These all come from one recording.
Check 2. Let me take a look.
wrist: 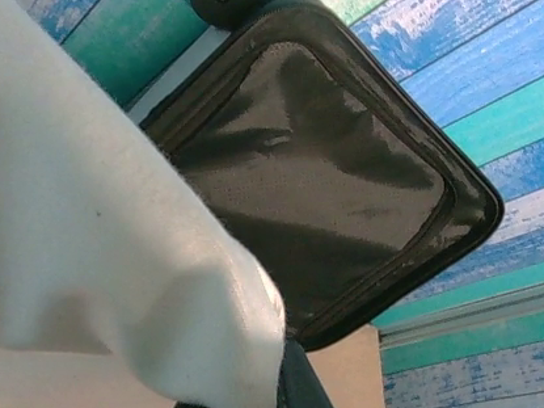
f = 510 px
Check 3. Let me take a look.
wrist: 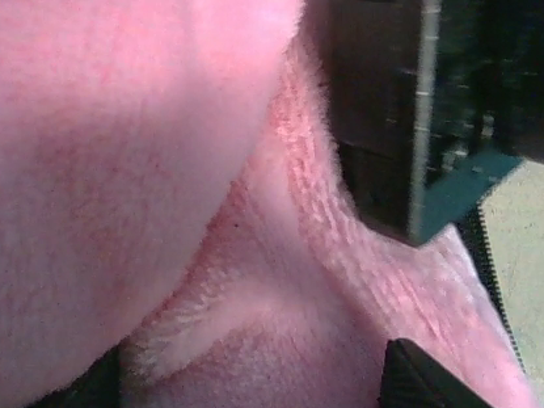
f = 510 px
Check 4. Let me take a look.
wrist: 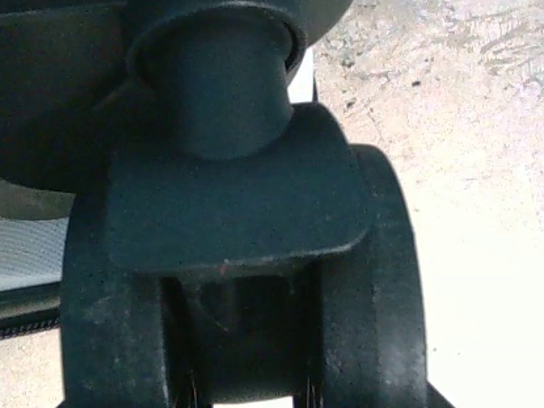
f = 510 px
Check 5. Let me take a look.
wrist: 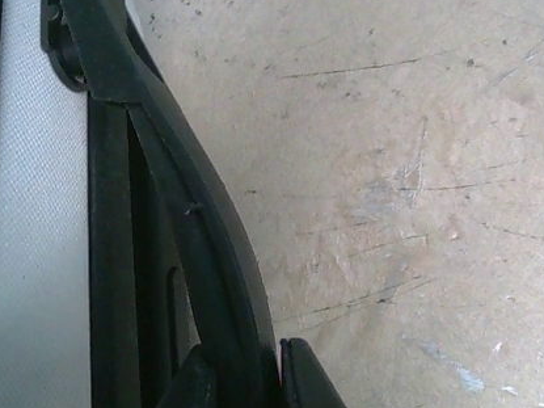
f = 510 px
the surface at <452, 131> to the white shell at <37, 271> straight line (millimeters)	131
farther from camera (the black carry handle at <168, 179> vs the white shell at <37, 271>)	white shell
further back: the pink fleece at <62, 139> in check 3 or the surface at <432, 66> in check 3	surface at <432, 66> in check 3
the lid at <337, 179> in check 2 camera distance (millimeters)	539
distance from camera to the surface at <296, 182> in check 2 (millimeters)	531
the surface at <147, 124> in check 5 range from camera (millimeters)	90
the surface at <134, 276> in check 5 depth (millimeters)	125
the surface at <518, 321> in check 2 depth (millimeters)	939
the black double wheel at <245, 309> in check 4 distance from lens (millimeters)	71
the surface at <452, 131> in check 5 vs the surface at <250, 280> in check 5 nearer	surface at <250, 280> in check 5
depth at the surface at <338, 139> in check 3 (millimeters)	105
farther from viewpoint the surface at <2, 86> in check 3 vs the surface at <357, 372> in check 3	surface at <357, 372> in check 3
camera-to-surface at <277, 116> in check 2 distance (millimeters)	484
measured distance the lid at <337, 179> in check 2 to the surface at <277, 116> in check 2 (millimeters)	102
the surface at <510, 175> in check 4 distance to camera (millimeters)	299
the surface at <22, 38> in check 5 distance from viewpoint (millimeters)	125
